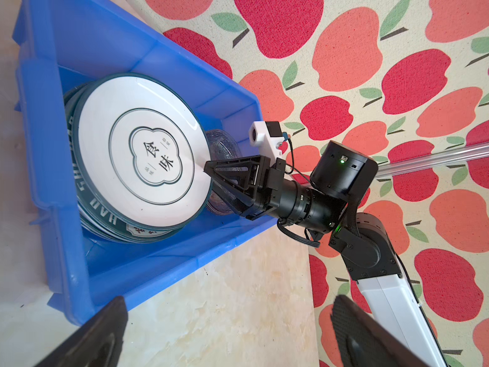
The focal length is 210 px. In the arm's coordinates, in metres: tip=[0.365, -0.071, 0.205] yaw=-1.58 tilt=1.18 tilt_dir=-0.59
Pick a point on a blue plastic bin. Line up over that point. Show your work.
Blue plastic bin: at (81, 41)
Where the gripper would land: (65, 295)
Gap right in the image ≈ -0.063 m, ignoring height (the point only appears right of the landing spot because of the viewpoint)
Gap up in the image ≈ 0.210 m
Image right, in the arm's axes = (cos(yaw), sin(yaw)) = (cos(-1.58), sin(-1.58)) = (-0.009, -1.000)
Image up, in the arm's axes = (-sin(yaw), cos(yaw)) = (1.000, -0.009)
Move = gap right × image right + gap up × image up = -0.063 × (-0.009, -1.000) + 0.210 × (1.000, -0.009) = (0.211, 0.061) m
New position = tip + move = (0.365, -0.071) + (0.211, 0.061) = (0.576, -0.010) m
Distance to move = √(0.211² + 0.061²) = 0.220 m
Lined up already (within 0.02 m)? 0.220 ≥ 0.02, so no
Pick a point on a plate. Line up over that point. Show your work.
Plate: at (142, 153)
Where the gripper would land: (65, 295)
Gap right in the image ≈ 0.029 m
Gap up in the image ≈ 0.145 m
Image right, in the arm's axes = (cos(yaw), sin(yaw)) = (cos(-1.58), sin(-1.58)) = (-0.009, -1.000)
Image up, in the arm's axes = (-sin(yaw), cos(yaw)) = (1.000, -0.009)
Move = gap right × image right + gap up × image up = 0.029 × (-0.009, -1.000) + 0.145 × (1.000, -0.009) = (0.145, -0.030) m
New position = tip + move = (0.365, -0.071) + (0.145, -0.030) = (0.510, -0.101) m
Distance to move = √(0.145² + (-0.030)²) = 0.148 m
Lined up already (within 0.02 m)? 0.148 ≥ 0.02, so no
